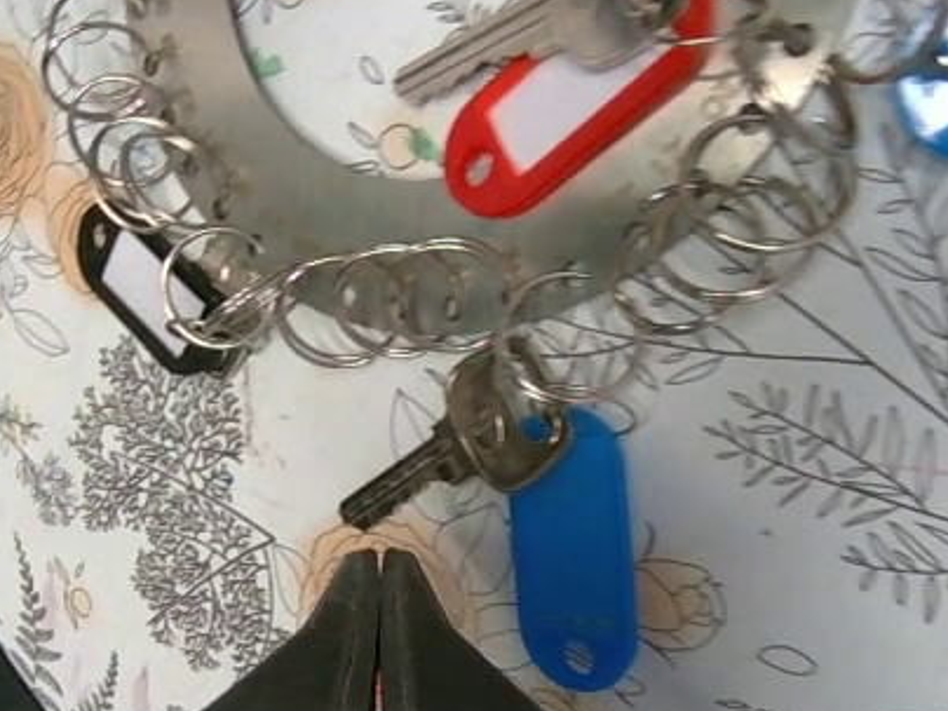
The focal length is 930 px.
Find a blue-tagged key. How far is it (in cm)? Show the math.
Position in the image: (569, 522)
Edge pixels: (565, 457), (585, 691)
Size in pixels = √((585 - 565)² + (691 - 457)²) = 235 px
Physical size ≈ 4.0 cm
Distance = focal length · physical size / size in pixels = 930 · 4.0 / 235 = 15.8 cm
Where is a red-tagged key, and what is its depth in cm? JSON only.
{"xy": [547, 113], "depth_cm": 14.3}
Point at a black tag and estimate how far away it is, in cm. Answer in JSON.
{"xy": [120, 259], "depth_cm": 20.4}
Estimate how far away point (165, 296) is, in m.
0.198
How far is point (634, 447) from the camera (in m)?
0.152
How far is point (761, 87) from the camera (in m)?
0.132
